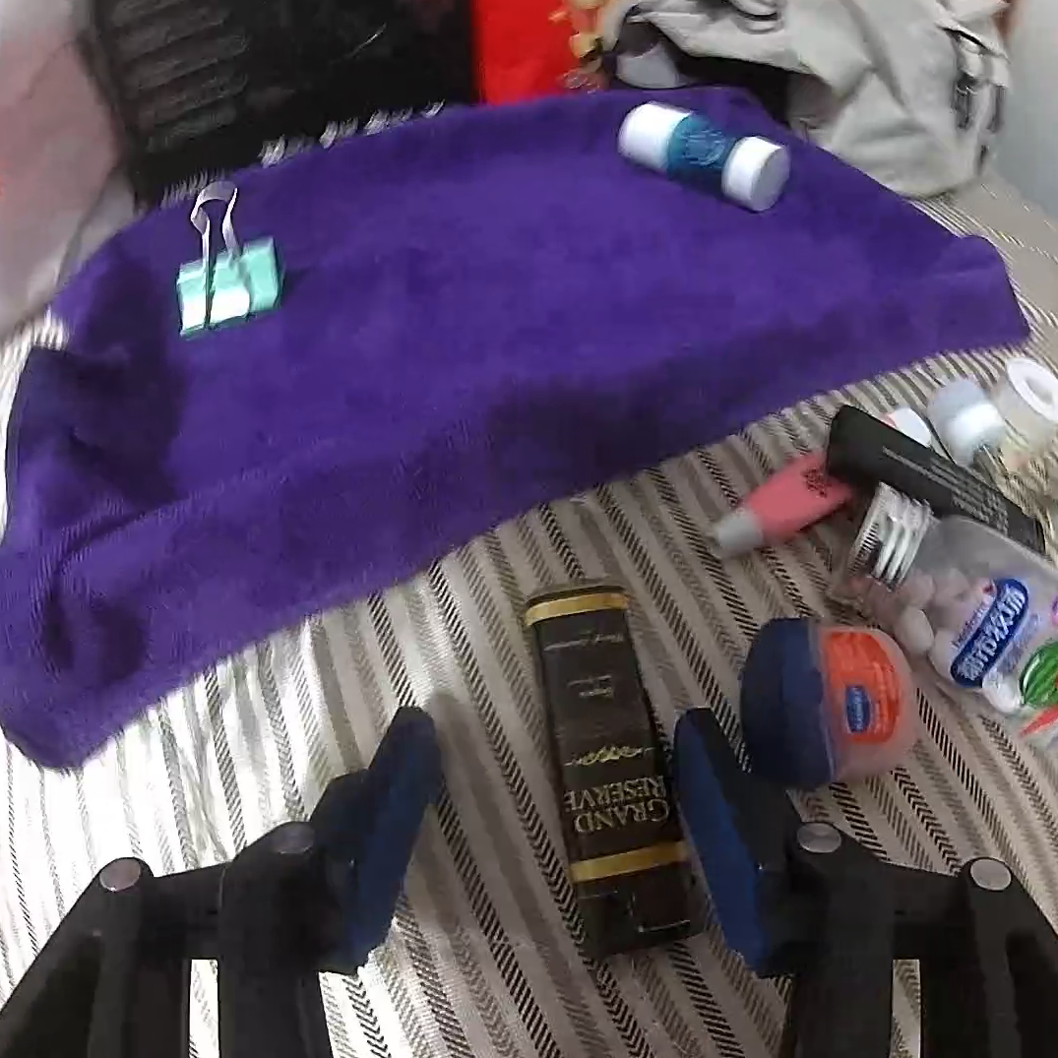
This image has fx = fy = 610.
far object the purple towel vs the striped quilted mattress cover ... purple towel
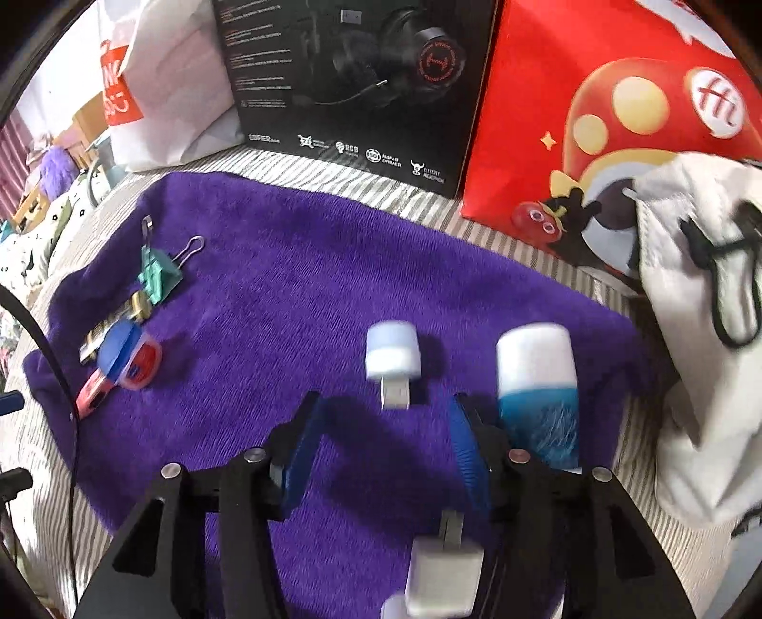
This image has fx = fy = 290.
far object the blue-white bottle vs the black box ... black box
